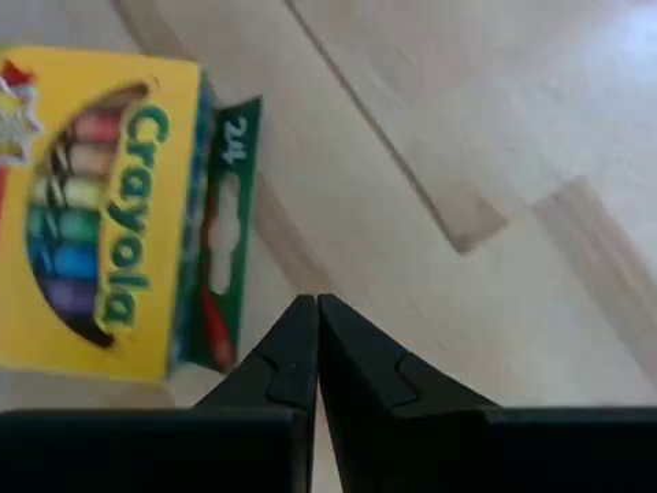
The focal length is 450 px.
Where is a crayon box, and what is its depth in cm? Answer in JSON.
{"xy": [28, 148], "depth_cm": 9.8}
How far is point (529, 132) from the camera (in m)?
0.130
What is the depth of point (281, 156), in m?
0.129
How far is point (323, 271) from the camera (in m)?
0.125
